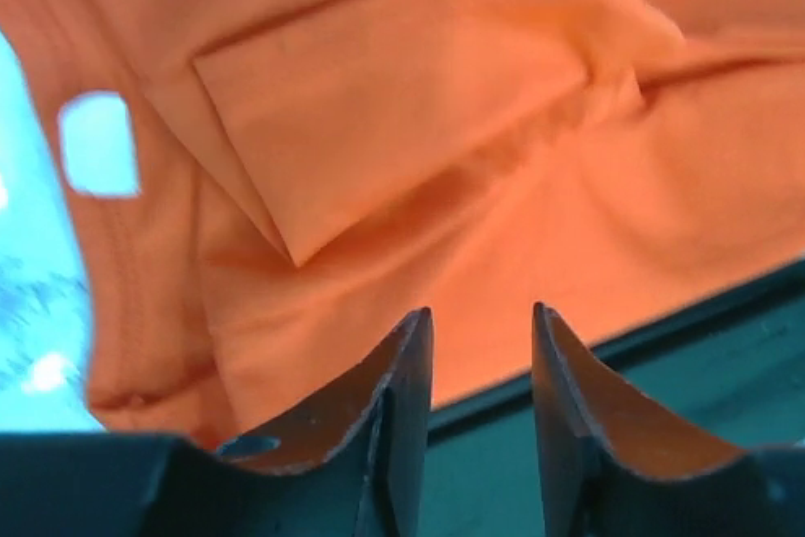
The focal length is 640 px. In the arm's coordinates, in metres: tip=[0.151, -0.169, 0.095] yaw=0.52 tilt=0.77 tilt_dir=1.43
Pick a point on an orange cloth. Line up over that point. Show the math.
Orange cloth: pixel (591, 82)
Where the gripper would land: (362, 240)
Gap right in the picture ≈ 0.093 m
Gap up in the picture ≈ 0.048 m
Picture right, in the arm's axes = (cos(yaw), sin(yaw)) = (cos(0.52), sin(0.52)) = (0.868, 0.497)
Picture up, in the arm's axes = (-sin(yaw), cos(yaw)) = (-0.497, 0.868)
Move = gap right · picture right + gap up · picture up = 0.093 · (0.868, 0.497) + 0.048 · (-0.497, 0.868) = (0.057, 0.088) m
New position = tip + move = (0.151, -0.169) + (0.057, 0.088) = (0.208, -0.081) m
Distance to move = √(0.057² + 0.088²) = 0.105 m
Lined up before the move (within 0.02 m)? 0.105 ≥ 0.02, so no
